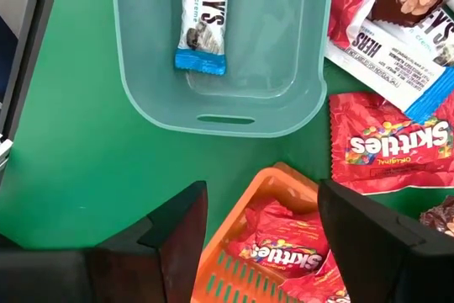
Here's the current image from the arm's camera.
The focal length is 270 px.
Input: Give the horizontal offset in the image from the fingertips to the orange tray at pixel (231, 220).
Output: Left 12 mm.
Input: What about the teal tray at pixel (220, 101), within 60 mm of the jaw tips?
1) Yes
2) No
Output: 2)
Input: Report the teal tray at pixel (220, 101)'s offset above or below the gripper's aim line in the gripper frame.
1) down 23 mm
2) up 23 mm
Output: 2)
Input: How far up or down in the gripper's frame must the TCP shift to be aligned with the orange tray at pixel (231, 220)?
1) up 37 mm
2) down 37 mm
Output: 2)
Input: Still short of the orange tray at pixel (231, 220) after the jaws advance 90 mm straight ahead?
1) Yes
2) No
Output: 2)
